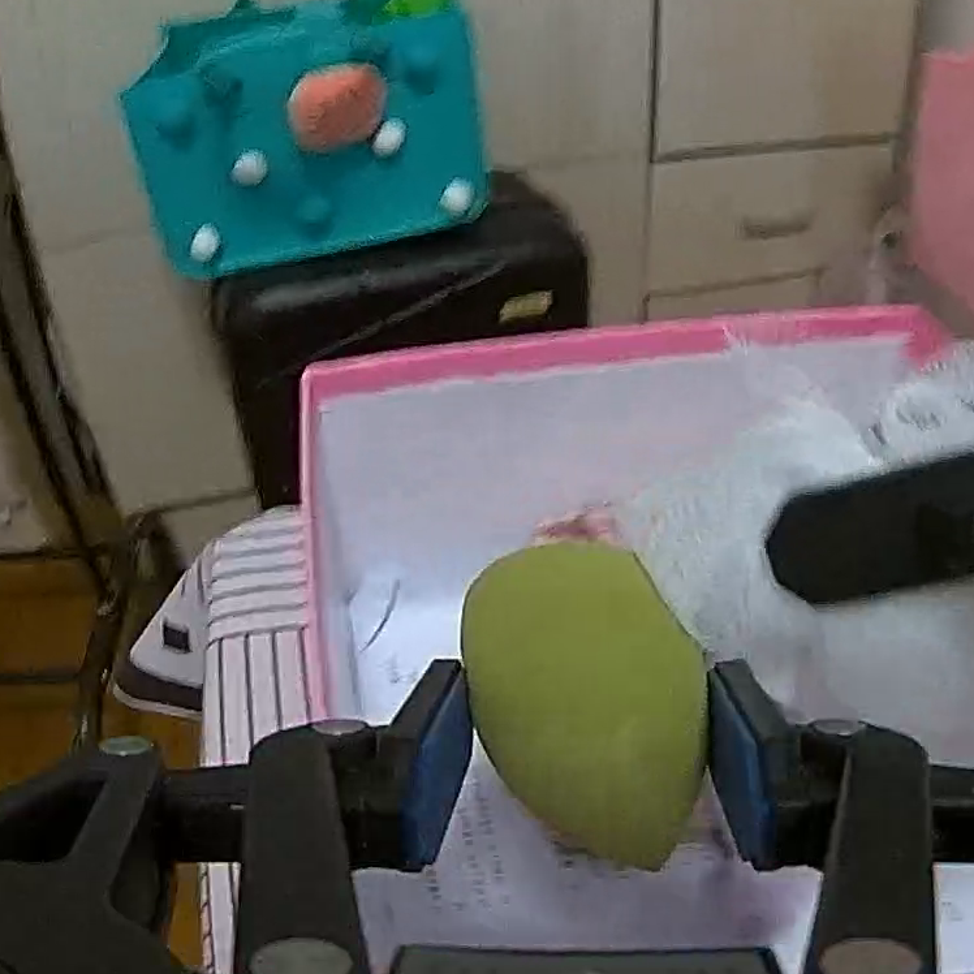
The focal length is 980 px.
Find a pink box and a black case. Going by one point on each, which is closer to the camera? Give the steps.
Pink box: pixel (435, 362), depth: about 28.0 cm
Black case: pixel (397, 302), depth: about 83.1 cm
Depths: 28.0 < 83.1
Closer to the camera: pink box
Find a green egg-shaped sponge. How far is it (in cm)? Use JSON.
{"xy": [584, 694], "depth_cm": 13.2}
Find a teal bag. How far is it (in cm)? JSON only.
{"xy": [305, 162], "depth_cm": 76.3}
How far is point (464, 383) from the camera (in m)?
0.29
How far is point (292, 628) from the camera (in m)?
0.34
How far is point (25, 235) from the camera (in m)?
0.93
